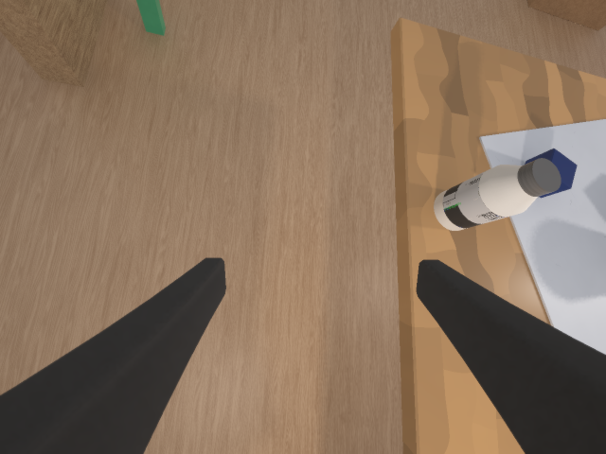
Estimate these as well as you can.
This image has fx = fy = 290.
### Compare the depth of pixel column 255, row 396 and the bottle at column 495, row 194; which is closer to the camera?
The bottle at column 495, row 194.

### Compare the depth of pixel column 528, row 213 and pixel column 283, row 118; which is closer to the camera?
Pixel column 528, row 213.

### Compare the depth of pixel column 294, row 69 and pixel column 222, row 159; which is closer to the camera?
Pixel column 222, row 159.

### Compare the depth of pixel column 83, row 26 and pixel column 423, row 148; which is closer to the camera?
Pixel column 423, row 148.

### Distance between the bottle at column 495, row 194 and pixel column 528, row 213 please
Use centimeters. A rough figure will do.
16cm.

